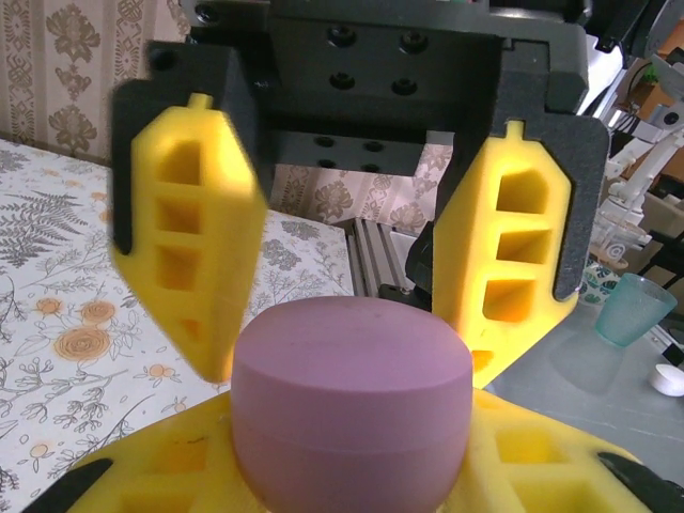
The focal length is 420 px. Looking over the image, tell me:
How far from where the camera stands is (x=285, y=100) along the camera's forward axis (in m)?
0.120

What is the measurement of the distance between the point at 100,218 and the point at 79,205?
0.036m

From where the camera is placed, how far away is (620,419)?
49.8 cm

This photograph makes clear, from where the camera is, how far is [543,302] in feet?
0.303

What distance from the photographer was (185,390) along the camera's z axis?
1.110 ft

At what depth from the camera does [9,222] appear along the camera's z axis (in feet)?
1.445

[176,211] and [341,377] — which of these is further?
[176,211]

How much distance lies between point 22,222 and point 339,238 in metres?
0.400

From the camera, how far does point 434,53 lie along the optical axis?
0.096 metres

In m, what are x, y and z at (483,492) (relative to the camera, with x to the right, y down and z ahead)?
(0.018, 0.031, 0.055)

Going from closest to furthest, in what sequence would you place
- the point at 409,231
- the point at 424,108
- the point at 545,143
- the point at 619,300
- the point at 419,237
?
the point at 545,143
the point at 424,108
the point at 419,237
the point at 619,300
the point at 409,231

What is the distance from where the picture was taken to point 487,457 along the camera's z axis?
6.1cm

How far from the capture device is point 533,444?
0.226 feet

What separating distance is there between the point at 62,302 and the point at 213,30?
0.361 metres

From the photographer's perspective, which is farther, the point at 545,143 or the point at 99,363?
the point at 99,363

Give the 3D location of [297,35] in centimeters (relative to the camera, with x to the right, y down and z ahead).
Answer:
(-1.1, -5.1, 9.5)

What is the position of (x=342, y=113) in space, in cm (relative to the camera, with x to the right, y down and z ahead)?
(-0.1, -4.3, 12.3)

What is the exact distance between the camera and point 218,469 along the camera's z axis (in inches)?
2.40

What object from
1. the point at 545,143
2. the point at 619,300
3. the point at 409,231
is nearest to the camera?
the point at 545,143

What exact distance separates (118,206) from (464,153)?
8.5 centimetres

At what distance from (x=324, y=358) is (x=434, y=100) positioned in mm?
81

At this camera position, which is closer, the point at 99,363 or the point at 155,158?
the point at 155,158
